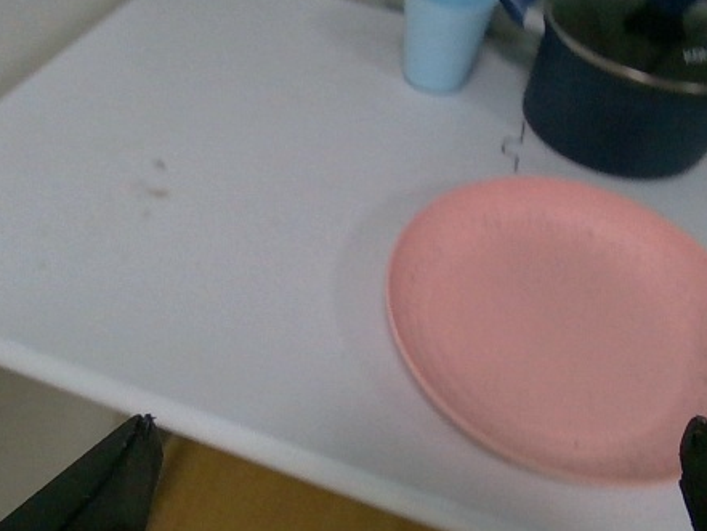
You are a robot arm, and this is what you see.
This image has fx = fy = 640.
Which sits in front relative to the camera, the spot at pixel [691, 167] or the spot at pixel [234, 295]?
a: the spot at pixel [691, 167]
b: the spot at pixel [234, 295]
b: the spot at pixel [234, 295]
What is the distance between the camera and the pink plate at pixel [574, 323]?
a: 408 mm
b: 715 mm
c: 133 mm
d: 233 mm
a: 408 mm
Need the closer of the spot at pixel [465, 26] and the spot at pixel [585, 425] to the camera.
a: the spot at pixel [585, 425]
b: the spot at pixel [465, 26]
a: the spot at pixel [585, 425]
